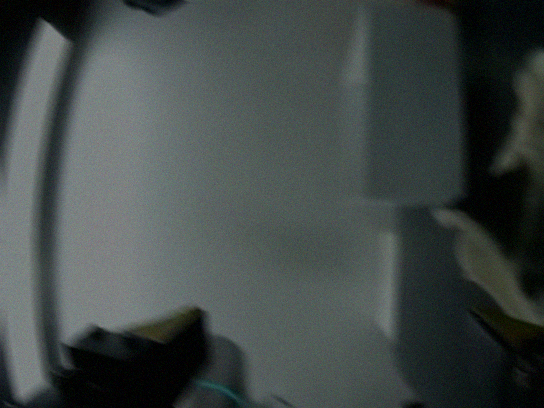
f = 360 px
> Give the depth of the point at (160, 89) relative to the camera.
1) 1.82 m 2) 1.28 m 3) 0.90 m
1
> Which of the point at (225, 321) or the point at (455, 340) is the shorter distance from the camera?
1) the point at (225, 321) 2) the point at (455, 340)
2
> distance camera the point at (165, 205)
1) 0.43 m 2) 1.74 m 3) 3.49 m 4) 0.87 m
2
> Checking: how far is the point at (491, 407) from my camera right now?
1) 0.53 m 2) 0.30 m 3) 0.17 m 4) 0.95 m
2
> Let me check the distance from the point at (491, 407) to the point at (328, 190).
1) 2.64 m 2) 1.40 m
2
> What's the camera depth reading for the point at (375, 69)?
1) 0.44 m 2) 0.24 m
1
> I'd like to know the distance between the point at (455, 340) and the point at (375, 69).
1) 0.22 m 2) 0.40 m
2
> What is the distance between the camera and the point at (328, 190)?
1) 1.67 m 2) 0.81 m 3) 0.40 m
1
